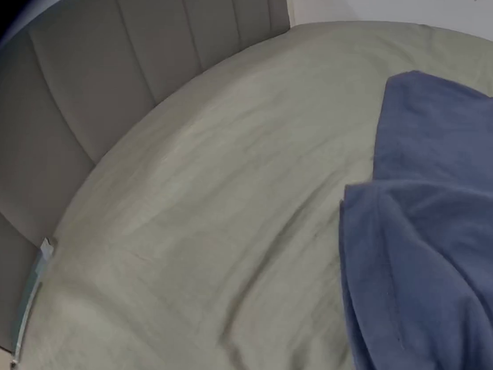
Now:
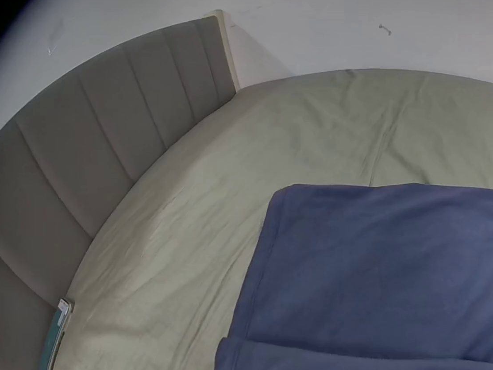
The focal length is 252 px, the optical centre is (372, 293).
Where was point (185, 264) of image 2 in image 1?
[210, 200]
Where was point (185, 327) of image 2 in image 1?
[199, 311]
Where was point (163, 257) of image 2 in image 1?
[176, 187]
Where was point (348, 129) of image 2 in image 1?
[450, 73]
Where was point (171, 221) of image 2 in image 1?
[197, 140]
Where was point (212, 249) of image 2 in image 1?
[258, 181]
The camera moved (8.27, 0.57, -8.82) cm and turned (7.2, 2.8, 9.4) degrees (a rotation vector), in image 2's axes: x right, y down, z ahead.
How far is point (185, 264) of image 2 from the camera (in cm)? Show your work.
Match in image 1: (210, 200)
Lens distortion: too large to triangulate
Depth by eye ≈ 22.8 cm
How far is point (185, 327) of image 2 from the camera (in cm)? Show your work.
Match in image 1: (199, 311)
Lens distortion: too large to triangulate
Depth by eye ≈ 19.1 cm
